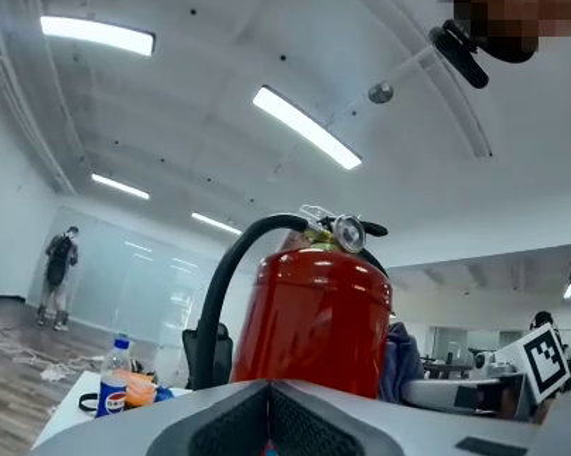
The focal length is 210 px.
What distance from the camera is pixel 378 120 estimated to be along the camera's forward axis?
2.645m

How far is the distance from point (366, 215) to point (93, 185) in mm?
6033

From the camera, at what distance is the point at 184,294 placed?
4.572 meters

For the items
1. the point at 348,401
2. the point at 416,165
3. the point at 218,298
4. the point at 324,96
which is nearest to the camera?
the point at 348,401

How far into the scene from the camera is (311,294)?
140 mm

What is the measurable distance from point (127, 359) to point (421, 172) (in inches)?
146.39

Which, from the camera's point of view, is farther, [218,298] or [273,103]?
[273,103]

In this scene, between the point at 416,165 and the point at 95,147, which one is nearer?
the point at 416,165

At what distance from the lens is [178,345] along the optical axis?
159.20 inches

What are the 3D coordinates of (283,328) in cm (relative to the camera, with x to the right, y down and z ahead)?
(-0.1, 6.7, 13.3)

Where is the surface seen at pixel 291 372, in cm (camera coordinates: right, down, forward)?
(0.6, 9.1, 11.6)

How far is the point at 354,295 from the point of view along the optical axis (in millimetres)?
140

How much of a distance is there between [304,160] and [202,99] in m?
1.829

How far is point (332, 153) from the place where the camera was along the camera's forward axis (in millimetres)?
2200

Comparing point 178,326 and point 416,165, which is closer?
point 416,165

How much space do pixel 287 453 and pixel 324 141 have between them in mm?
2281

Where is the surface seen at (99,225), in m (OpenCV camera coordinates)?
(-4.234, -0.272, 3.972)

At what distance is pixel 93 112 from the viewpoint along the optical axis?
291.7 cm

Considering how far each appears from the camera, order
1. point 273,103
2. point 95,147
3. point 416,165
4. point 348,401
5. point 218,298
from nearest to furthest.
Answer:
point 348,401, point 218,298, point 273,103, point 416,165, point 95,147

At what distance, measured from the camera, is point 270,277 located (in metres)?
0.161

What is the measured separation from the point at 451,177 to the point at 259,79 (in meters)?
2.725

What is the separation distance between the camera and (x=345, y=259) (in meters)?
0.154

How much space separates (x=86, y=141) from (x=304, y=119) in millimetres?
4803
